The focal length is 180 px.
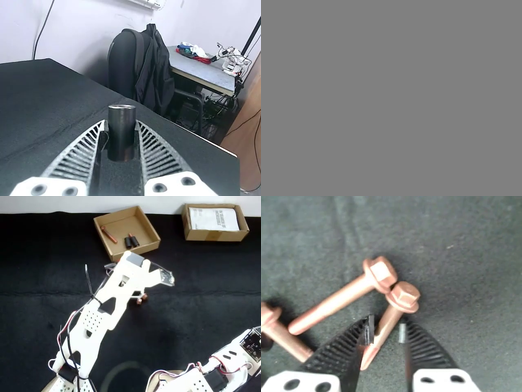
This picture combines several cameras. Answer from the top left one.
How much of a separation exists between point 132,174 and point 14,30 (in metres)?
0.45

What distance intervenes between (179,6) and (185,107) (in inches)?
31.05

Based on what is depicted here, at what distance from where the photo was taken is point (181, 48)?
1369 millimetres

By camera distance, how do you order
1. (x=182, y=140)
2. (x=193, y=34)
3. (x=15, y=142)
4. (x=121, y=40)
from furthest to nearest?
(x=193, y=34) → (x=121, y=40) → (x=182, y=140) → (x=15, y=142)

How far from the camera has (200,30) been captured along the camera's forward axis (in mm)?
1826

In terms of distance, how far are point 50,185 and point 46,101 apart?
1.125 feet

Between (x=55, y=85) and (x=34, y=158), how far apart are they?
0.723ft

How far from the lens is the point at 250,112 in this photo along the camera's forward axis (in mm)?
1060

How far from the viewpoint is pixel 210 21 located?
5.830 ft

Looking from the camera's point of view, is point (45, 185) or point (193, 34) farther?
point (193, 34)

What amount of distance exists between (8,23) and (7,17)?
14 mm

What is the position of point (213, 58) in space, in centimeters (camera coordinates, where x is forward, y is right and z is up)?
(127.5, 58.6, 25.2)

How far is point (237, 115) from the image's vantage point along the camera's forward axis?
3.641 feet

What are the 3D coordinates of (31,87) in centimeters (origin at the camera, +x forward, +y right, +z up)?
(41.9, -21.9, 1.8)

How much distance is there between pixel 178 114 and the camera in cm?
118.8

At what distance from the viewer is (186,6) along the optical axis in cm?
154.6

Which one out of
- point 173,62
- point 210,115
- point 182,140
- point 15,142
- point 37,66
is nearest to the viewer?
point 15,142

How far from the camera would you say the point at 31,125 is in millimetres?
318

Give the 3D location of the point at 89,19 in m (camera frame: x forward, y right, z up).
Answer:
(0.669, -0.138, 0.270)

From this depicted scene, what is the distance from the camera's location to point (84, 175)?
0.09m

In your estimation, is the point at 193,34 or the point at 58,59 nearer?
the point at 58,59

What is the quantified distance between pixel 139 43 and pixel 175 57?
21.07 inches
